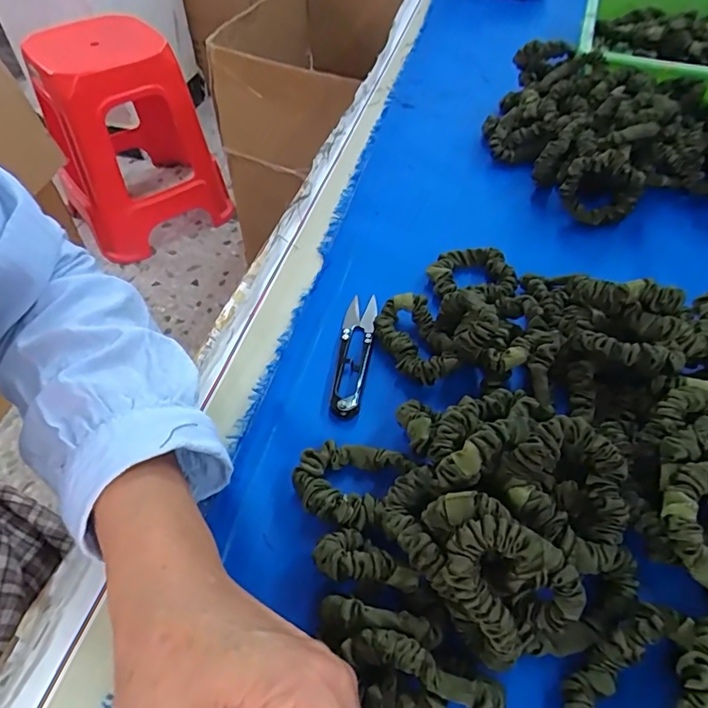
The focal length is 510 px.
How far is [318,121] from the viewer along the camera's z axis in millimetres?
883

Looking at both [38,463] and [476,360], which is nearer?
[38,463]

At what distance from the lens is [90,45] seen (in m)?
1.19

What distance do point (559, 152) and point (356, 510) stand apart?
1.174ft

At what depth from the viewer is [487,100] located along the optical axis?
0.58 meters

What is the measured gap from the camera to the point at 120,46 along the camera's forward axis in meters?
1.21

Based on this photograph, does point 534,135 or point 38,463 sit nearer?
point 38,463

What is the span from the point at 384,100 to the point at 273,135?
0.44 m

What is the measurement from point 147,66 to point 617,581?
1.41m

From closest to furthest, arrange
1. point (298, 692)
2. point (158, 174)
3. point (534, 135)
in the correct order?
point (298, 692), point (534, 135), point (158, 174)

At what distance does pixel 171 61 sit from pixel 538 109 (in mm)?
1070

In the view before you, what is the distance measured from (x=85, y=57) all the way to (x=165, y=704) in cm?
141.0

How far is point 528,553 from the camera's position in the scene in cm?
20.0

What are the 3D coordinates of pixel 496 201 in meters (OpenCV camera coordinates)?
(0.133, -0.143, 0.479)

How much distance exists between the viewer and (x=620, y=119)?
0.44m

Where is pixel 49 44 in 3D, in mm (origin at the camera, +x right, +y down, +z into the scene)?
(-683, -696, 1150)

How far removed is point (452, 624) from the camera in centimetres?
24.1

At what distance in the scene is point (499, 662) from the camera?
0.22 m

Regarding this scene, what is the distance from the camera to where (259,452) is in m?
0.30

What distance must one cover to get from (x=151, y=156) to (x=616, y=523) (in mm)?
1767

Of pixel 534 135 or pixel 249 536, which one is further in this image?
pixel 534 135

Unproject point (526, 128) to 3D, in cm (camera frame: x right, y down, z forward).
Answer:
(16.4, -21.5, 48.8)

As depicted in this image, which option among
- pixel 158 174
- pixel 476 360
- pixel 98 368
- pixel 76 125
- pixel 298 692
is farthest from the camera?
pixel 158 174
